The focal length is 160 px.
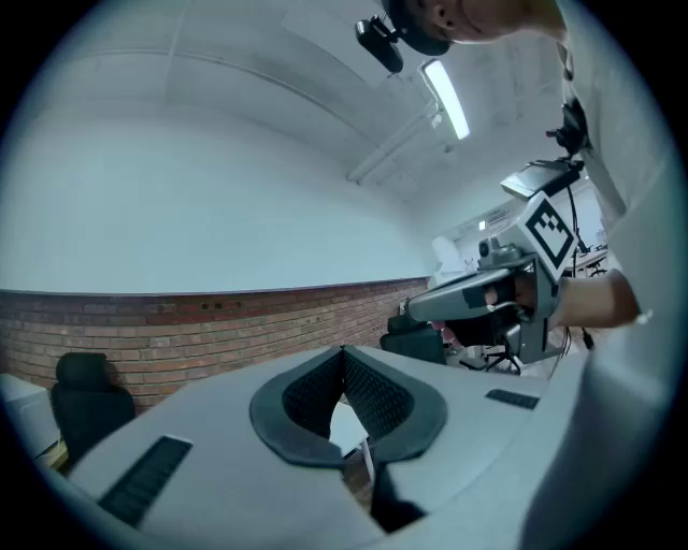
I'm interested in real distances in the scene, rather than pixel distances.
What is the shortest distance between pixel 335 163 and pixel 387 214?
1.035 metres

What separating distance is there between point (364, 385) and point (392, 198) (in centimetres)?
319.4

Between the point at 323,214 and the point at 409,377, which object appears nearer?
the point at 409,377

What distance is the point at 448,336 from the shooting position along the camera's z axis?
17.2 centimetres

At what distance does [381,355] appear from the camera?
0.092m

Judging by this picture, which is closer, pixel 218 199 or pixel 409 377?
pixel 409 377

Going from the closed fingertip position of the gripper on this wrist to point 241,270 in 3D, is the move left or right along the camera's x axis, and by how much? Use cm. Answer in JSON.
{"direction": "left", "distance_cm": 54.5}

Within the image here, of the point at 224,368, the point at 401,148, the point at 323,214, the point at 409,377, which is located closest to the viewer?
the point at 409,377

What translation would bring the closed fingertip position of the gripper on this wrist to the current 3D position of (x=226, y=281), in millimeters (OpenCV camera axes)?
(-589, -1, 595)

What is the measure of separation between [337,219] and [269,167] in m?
0.740

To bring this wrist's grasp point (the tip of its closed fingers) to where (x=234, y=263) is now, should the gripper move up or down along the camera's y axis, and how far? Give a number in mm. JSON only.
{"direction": "up", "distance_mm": 94}

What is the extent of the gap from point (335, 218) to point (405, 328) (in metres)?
1.155

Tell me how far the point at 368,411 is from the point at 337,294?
4.166 feet

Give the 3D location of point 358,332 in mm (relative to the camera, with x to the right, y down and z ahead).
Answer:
(137, 534, 1355)

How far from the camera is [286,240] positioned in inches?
40.28

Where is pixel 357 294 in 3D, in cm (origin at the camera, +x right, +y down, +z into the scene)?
(13.8, 22.1, 150.5)

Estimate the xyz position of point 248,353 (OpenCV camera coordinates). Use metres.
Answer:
(-0.523, 0.462, 0.770)

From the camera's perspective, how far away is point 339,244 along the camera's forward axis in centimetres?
136.1

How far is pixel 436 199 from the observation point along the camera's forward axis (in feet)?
9.130

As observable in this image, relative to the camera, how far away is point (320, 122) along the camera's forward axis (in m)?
1.386

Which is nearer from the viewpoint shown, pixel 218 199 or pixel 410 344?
pixel 218 199

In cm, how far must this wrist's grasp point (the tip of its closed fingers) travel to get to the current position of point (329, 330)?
113.8

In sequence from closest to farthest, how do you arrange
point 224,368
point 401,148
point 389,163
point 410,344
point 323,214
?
point 224,368 < point 410,344 < point 323,214 < point 401,148 < point 389,163

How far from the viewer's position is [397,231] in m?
2.328

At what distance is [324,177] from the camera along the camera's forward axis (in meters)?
1.557

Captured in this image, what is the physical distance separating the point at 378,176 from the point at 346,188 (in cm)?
102.4

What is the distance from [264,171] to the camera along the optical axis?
1.068m
